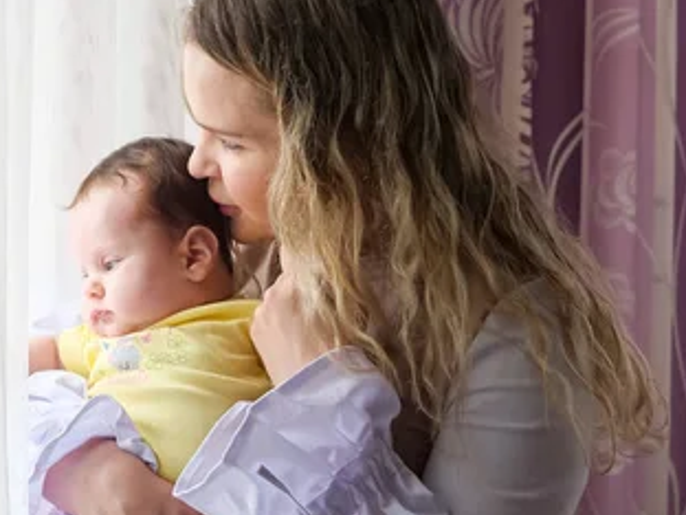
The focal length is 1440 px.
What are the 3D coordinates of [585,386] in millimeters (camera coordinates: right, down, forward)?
(201, 107, 1218)

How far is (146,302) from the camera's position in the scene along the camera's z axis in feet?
4.11

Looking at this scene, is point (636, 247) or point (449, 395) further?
point (636, 247)

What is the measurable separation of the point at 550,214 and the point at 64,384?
0.47 meters

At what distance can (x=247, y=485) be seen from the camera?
110cm

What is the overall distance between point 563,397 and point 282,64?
353mm

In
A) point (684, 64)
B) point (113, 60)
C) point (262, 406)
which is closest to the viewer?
point (262, 406)

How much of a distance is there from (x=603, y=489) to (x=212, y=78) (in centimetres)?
104

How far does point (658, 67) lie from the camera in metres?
1.98

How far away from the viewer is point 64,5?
1274 mm

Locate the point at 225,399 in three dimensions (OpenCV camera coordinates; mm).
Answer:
(-96, 116, 1177)

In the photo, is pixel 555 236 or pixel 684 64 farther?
pixel 684 64

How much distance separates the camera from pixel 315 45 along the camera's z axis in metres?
1.19

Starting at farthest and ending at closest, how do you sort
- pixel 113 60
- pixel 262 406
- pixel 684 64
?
1. pixel 684 64
2. pixel 113 60
3. pixel 262 406

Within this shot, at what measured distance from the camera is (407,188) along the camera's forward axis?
3.92 ft

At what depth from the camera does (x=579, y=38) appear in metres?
1.94

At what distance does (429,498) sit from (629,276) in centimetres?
92

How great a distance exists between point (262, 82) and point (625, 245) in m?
0.92

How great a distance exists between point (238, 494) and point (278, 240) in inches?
10.0

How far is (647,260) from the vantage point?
2002 mm

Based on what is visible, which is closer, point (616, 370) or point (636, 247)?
point (616, 370)

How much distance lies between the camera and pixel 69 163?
1307mm

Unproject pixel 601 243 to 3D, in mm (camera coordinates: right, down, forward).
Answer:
(348, -19, 1987)
